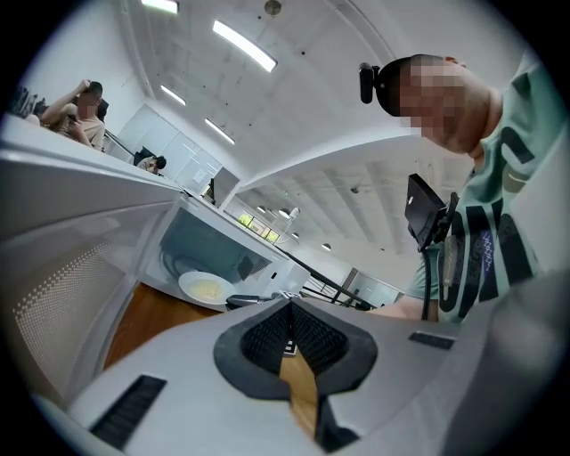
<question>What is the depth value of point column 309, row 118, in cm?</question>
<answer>about 238.6 centimetres</answer>
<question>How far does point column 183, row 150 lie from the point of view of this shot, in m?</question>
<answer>about 3.627 metres</answer>
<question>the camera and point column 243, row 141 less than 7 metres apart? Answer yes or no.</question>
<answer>yes</answer>
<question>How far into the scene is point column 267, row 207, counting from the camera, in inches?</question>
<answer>about 287.7 inches</answer>
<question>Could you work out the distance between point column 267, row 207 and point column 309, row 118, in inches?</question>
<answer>about 208.4 inches</answer>
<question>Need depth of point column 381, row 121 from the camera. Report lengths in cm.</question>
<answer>about 96.8 centimetres</answer>
